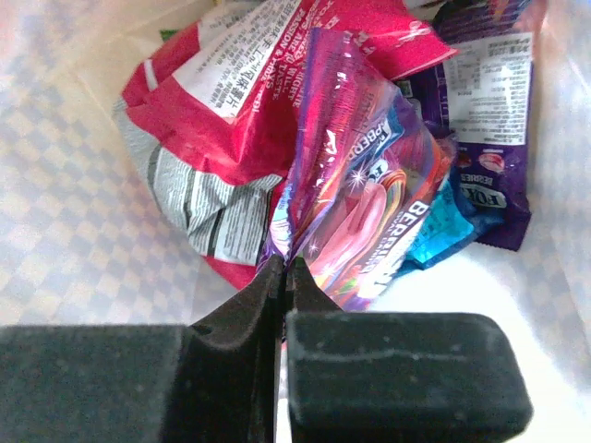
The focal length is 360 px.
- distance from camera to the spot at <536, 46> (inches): 8.5
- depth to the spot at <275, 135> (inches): 7.0
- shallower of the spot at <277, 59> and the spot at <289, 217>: spot at <289, 217>
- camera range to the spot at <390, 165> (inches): 6.5
